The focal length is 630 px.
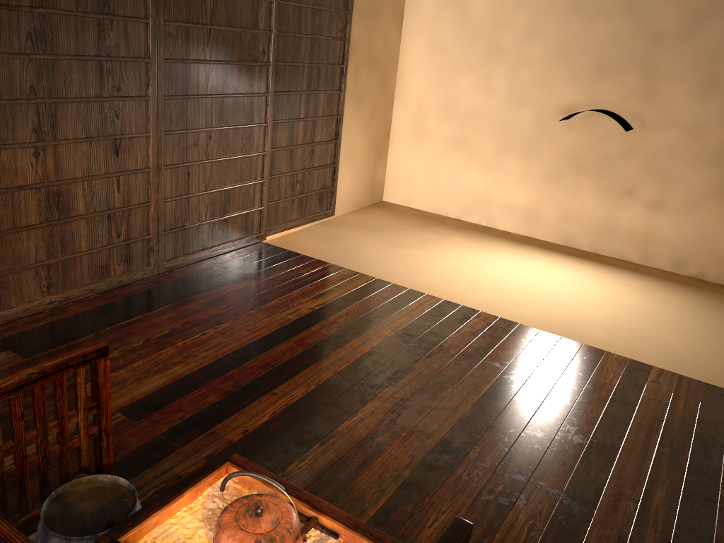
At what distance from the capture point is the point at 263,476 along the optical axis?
1373mm

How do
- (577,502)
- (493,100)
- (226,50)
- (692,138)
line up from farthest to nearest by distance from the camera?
(493,100), (692,138), (226,50), (577,502)

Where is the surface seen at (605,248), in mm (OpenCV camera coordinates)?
(1931, -38, 4970)

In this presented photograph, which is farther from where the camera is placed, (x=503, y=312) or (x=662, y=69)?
(x=662, y=69)

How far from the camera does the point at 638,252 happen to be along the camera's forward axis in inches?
191

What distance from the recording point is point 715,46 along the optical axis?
428 cm

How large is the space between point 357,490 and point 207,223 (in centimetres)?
227

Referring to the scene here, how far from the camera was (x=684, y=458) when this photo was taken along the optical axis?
8.03 feet

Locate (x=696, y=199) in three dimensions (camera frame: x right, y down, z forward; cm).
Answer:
(243, -39, 455)

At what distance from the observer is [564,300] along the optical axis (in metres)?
4.03

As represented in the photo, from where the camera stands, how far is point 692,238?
4.62 metres

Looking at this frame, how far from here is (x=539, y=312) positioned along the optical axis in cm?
382

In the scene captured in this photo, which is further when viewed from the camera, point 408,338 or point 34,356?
point 408,338

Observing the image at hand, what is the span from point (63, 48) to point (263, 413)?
6.16 ft

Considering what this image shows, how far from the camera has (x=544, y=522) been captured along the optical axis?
2032 mm

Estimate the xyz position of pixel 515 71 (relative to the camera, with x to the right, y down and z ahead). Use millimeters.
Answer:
(1228, -1463, 5029)

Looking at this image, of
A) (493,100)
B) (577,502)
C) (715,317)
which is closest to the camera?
(577,502)

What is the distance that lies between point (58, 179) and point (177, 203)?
78 centimetres

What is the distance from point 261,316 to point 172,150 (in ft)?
3.60

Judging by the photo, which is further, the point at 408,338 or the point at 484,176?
the point at 484,176

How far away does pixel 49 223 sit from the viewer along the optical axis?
2.99m

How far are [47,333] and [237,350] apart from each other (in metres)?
0.87

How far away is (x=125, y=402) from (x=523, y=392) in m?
1.68
